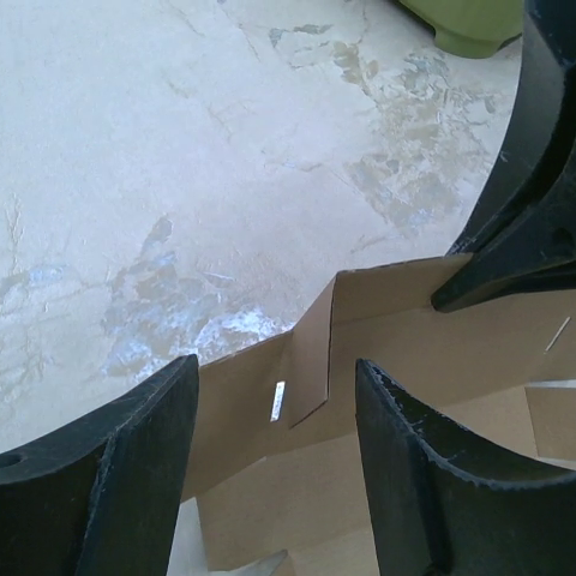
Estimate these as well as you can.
Report fingertip-to-box at (x=274, y=474) range.
a: 12.7 centimeters
b: 26.8 centimeters
Answer: a: 12.7 centimeters
